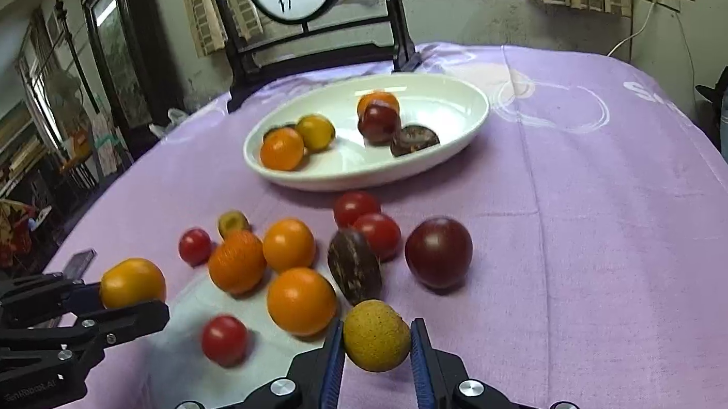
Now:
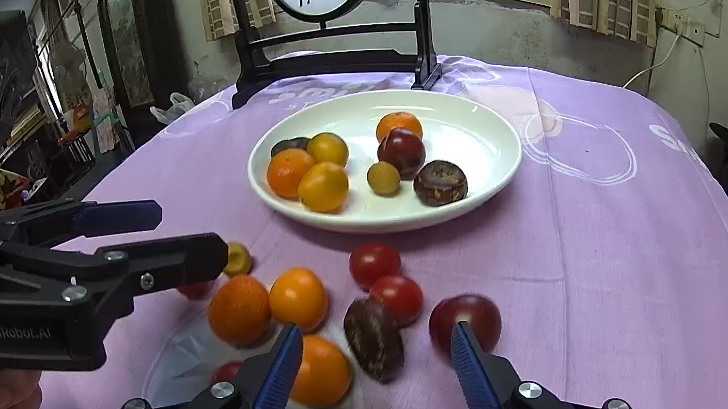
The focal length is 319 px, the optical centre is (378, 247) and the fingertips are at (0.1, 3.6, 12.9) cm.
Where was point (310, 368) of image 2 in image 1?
[297, 294]
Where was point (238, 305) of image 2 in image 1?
[234, 253]
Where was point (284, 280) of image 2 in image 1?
[274, 228]
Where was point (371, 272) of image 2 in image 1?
[352, 216]
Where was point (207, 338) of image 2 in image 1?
[210, 293]
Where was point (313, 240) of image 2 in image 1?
[304, 203]
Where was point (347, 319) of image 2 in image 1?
[329, 251]
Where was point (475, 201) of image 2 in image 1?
[445, 149]
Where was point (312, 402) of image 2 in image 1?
[300, 328]
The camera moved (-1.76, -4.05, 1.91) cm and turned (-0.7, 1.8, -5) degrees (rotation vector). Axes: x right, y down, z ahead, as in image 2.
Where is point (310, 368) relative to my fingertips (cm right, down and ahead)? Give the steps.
Same point in image 1: (297, 294)
Lens distortion: too large to triangulate
Depth by eye ≈ 14.0 cm
Right of the camera ≈ -3.2 cm
Down from the camera ≈ 5.7 cm
Offset = (right, down, depth) - fingertips = (-3.2, 5.7, 14.0) - (0.1, 3.6, 12.9) = (-3.3, 2.1, 1.1) cm
Between the fingers? no
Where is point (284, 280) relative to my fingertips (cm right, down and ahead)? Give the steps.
Same point in image 1: (274, 228)
Lens distortion: small
Corrected for the turn = (274, 228) rotated by (0.7, -1.8, 5) degrees = (265, 214)
Shift in y = 214 - 280 = -66 px
Pixels from centre = 214 - 247 = -33 px
Depth = (focal length × move down - pixels from centre × move ahead) / shift = (319 × (-4.05) - (-33) × 1.91) / (-66) = (-1291.95 - (-63.03)) / (-66) = -1228.92 / (-66) = 18.6 cm
Right of the camera ≈ -5.7 cm
Down from the camera ≈ 2.0 cm
Offset = (right, down, depth) - fingertips = (-5.7, 2.0, 18.6) - (0.1, 3.6, 12.9) = (-5.8, -1.6, 5.7) cm
Between the fingers? no
